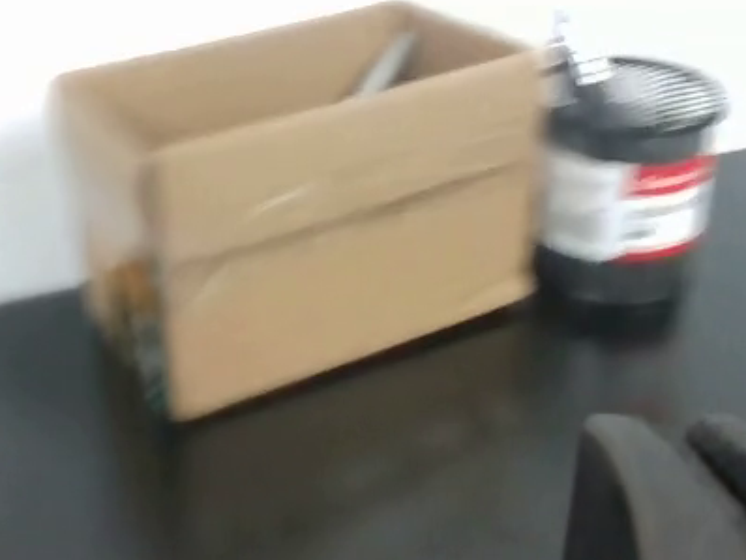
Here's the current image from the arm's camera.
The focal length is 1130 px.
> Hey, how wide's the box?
220 mm
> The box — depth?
489 mm
